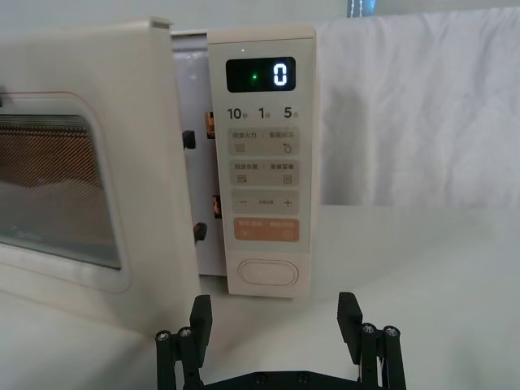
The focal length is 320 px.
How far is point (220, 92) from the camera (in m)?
0.25
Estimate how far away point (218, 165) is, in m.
0.27
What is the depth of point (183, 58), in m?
0.24
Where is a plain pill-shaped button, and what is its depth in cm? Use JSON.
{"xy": [268, 271], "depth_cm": 30.6}
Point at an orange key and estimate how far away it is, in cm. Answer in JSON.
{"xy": [266, 231], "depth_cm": 29.0}
